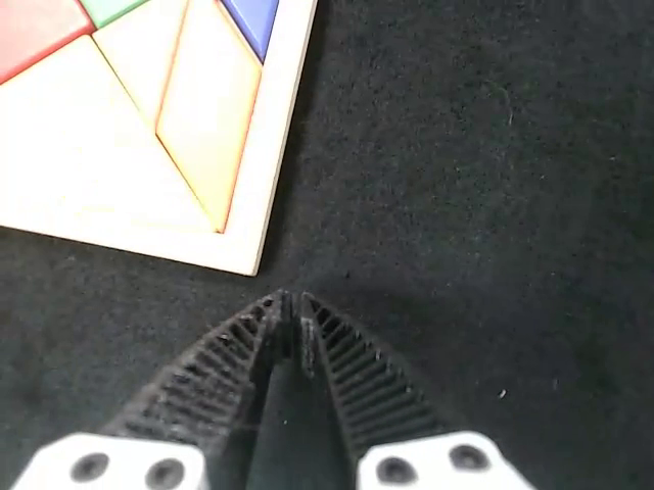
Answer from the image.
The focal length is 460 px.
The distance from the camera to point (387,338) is one hundred thirty-seven millimetres.
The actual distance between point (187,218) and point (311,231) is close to thirty-six millimetres.
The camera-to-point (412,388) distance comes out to ninety-four millimetres.
